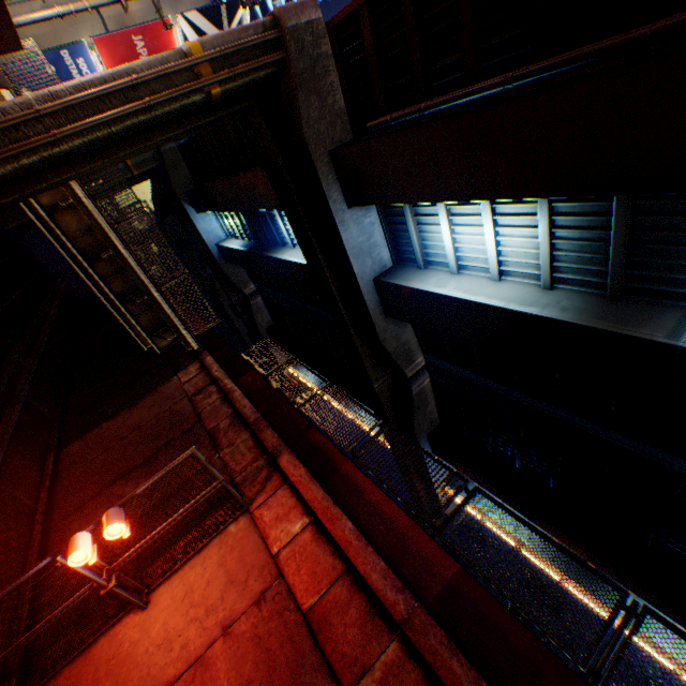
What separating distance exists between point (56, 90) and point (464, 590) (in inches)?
561

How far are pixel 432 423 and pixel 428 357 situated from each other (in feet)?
13.7

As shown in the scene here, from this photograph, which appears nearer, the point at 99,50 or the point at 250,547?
the point at 250,547

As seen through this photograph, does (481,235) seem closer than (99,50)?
Yes

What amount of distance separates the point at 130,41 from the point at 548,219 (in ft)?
75.1

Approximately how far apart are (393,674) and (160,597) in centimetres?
469

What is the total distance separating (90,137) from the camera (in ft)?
31.0

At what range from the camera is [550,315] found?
9.62 m

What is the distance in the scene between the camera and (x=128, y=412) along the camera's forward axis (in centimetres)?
1291

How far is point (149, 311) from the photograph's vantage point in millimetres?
15172

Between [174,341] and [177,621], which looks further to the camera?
[174,341]

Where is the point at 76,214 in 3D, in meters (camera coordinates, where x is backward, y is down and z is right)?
(-12.88, -4.81, -10.00)

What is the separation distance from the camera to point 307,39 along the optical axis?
11.2 metres

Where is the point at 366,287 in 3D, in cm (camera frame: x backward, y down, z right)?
(-1552, -250, 104)

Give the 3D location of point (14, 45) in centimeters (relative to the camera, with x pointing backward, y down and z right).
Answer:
(-859, -745, -822)

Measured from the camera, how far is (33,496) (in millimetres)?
9992

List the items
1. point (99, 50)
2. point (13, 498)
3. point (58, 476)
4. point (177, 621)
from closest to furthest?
point (177, 621) < point (13, 498) < point (58, 476) < point (99, 50)

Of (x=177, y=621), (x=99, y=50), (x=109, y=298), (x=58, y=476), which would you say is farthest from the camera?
(x=99, y=50)

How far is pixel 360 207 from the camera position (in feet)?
46.4

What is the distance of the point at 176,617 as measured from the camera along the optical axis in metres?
6.20

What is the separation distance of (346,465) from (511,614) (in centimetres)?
383

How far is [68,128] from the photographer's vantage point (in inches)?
351

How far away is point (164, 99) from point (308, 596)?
1273 centimetres
